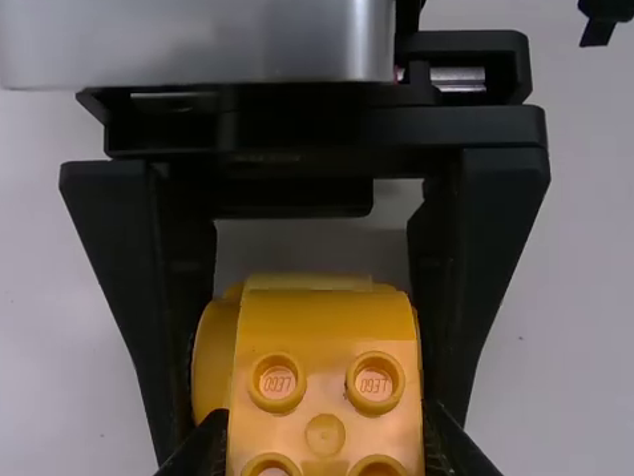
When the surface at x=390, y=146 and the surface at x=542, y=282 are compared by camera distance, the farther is the surface at x=542, y=282.
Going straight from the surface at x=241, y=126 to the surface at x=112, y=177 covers 2.8 cm.
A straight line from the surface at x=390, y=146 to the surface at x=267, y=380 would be 5.1 cm long.
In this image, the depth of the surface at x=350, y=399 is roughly 8.5 cm.
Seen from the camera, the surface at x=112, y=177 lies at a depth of 10.5 cm.
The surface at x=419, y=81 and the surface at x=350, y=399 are 6.5 cm apart.
